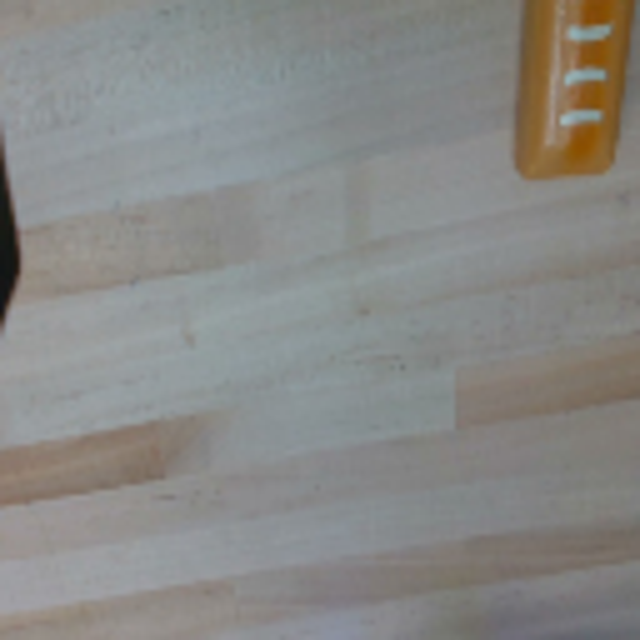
Report the depth value at the surface at (x=452, y=362).
(1) 0.39 meters (2) 0.59 meters (3) 0.90 meters
Answer: (1)
Estimate the camera's range to the surface at (x=307, y=342).
(1) 0.82 meters (2) 1.76 meters (3) 3.80 meters (4) 0.38 meters
Answer: (4)
Distance of the surface at (x=307, y=342) relative to the surface at (x=452, y=362)?
(1) 0.09 meters (2) 0.05 meters
Answer: (1)
Relative to the camera, is the surface at (x=472, y=417) farther off than the surface at (x=472, y=132)?
(1) Yes (2) No
Answer: (1)
If I drew a straight line from the surface at (x=472, y=417) to the surface at (x=202, y=247), how long would it be?
(1) 0.06 meters (2) 0.10 meters (3) 0.35 meters (4) 0.19 meters
Answer: (4)
